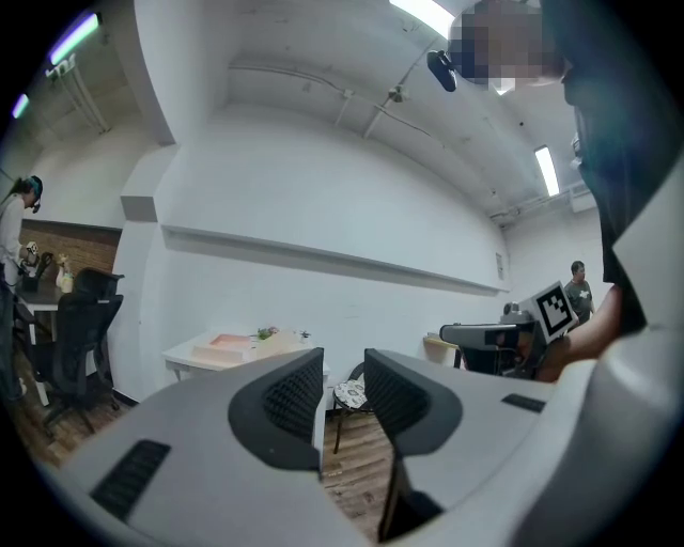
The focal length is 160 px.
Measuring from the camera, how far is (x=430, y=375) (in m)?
0.066

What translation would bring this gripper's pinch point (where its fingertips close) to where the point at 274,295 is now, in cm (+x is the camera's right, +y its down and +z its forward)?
(-55.9, 12.7, 110.5)

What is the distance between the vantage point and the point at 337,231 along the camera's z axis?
132.9cm

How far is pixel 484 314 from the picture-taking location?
2.318 meters

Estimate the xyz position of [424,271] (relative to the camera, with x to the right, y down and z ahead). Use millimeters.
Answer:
(895, -9, 1667)

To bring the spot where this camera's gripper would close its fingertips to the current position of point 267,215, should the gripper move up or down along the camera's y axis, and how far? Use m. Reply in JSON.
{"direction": "up", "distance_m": 0.496}

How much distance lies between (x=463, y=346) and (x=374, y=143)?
7.590ft

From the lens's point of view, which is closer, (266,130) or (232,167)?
(232,167)

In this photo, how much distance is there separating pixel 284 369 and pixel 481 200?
3.807m

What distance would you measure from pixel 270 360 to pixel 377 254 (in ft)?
4.641

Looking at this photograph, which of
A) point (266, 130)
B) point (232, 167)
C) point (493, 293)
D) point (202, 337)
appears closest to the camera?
point (202, 337)

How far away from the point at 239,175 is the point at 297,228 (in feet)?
2.261

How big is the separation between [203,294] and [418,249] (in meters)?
2.045

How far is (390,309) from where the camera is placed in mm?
1581

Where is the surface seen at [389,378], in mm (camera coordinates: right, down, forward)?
(26, 59, 79)

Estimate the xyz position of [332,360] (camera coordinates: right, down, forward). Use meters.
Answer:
(-0.093, 0.767, 1.300)

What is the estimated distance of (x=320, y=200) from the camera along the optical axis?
1.313 metres

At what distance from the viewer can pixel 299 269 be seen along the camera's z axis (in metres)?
1.320

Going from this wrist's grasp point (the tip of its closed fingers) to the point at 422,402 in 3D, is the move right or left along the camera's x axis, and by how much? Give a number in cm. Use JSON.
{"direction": "right", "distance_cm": 2.5}

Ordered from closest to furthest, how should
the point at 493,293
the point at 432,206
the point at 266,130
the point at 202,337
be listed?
the point at 202,337 → the point at 266,130 → the point at 432,206 → the point at 493,293

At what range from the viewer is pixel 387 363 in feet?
0.281

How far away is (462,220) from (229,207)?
298.5cm

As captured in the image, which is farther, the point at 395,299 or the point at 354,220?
the point at 395,299

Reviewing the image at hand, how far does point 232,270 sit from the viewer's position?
1124 millimetres

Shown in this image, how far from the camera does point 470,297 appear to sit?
7.117 ft

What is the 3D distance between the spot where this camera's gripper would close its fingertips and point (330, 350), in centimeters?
135.6
